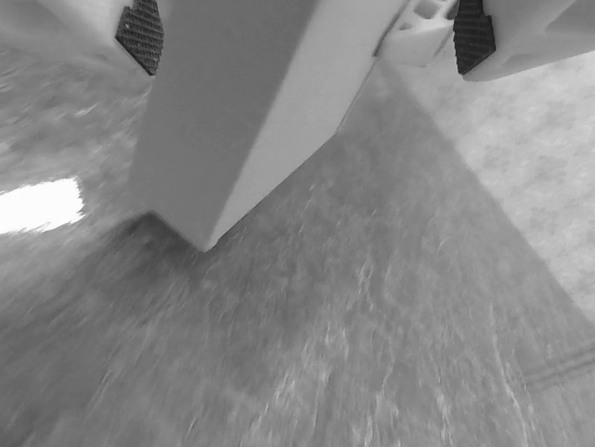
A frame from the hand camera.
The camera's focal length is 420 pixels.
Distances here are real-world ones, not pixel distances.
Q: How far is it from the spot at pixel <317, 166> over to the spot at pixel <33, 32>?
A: About 26cm
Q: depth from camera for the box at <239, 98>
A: About 12cm
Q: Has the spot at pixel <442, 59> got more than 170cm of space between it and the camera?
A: No
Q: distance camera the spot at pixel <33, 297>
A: About 13cm
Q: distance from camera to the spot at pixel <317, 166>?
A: About 32cm
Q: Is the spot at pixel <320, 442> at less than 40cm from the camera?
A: Yes
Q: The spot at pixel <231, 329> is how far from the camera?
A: About 18cm
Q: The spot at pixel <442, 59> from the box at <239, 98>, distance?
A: About 74cm
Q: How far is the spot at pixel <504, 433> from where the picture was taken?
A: About 29cm
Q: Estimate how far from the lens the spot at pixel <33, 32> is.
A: About 7cm
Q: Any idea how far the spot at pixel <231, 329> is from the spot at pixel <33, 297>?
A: About 7cm
